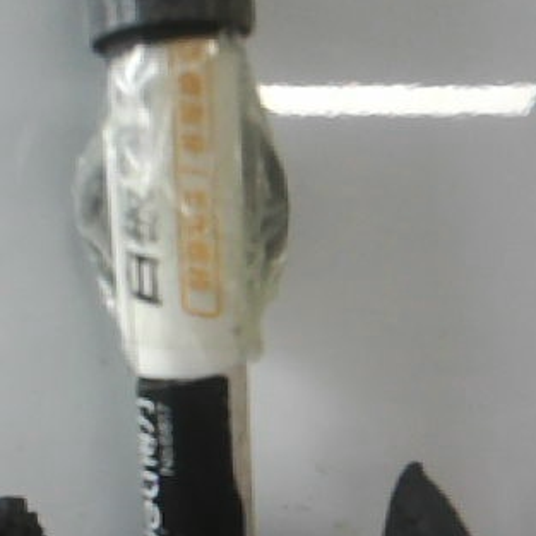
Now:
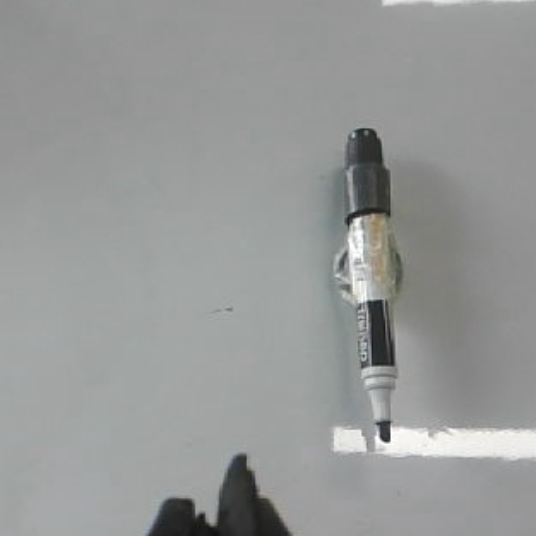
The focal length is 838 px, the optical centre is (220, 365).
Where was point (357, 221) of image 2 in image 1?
[127, 69]
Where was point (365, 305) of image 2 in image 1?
[160, 394]
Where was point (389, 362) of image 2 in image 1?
out of view
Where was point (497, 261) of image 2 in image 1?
out of view
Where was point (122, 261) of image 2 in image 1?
out of view
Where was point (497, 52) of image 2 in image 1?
out of view
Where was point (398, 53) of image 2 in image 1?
out of view
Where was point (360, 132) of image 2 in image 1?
out of view
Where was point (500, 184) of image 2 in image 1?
out of view
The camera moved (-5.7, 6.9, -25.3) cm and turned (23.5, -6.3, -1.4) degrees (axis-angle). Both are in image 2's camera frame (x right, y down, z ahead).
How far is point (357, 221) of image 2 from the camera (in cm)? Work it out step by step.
In image 1: (127, 69)
Lens distortion: small
Without the rotation = (127, 69) rotated by (-23.5, 6.3, 1.4) degrees = (226, 424)
Shift in y = 424 - 221 = 203 px
Pixels from centre = 424 - 365 = 59 px
Depth = (focal length * move down - pixels from centre * move ahead) / shift = (838 * 6.9 - 59 * (-25.3)) / 203 = (5782.2 - (-1492.7)) / 203 = 7274.9 / 203 = 35.8 cm
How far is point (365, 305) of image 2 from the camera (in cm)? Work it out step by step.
In image 1: (160, 394)
Lens distortion: small
Without the rotation = (160, 394) rotated by (-23.5, 6.3, 1.4) degrees = (247, 764)
Shift in y = 764 - 305 = 459 px
Pixels from centre = 764 - 365 = 399 px
Depth = (focal length * move down - pixels from centre * move ahead) / shift = (838 * 6.9 - 399 * (-25.3)) / 459 = (5782.2 - (-10094.7)) / 459 = 15876.9 / 459 = 34.6 cm
